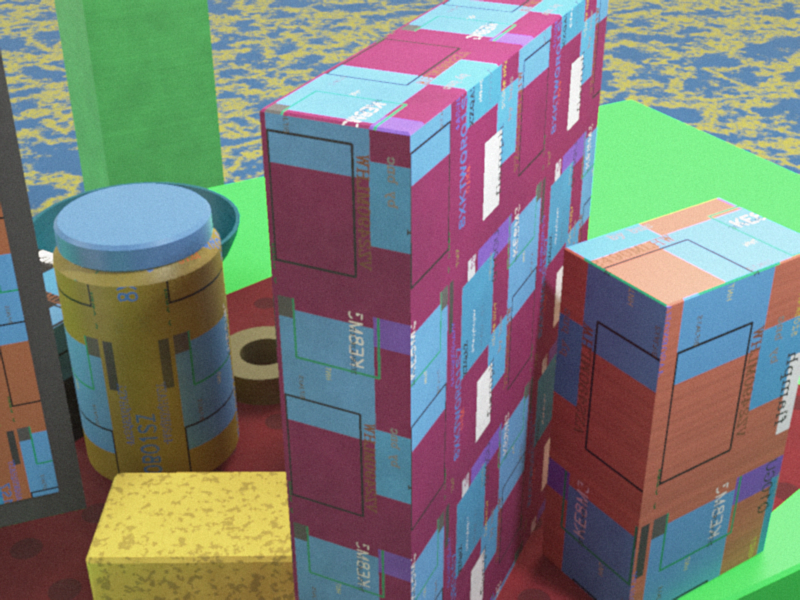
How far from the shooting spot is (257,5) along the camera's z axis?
3.870 metres

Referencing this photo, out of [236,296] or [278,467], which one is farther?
[236,296]

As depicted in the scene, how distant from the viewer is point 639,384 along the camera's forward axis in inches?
17.98

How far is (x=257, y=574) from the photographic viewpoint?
504 millimetres

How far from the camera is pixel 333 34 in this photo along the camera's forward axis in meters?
3.546

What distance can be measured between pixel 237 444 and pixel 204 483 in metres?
0.095

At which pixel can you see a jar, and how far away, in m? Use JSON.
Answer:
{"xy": [147, 329], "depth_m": 0.551}

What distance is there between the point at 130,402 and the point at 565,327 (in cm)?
23.3

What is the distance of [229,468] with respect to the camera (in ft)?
2.040

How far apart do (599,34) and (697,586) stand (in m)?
0.268

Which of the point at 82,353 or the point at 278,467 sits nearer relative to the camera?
the point at 82,353

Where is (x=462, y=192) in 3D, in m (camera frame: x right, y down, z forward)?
(0.021, -0.036, 0.372)

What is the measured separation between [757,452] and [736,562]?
0.068 m

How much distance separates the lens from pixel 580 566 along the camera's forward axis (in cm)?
53.2

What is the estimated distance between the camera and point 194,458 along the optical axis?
23.57 inches

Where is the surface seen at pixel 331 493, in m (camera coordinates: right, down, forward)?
(-0.025, 0.071, 0.405)

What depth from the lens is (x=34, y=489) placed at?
0.419m
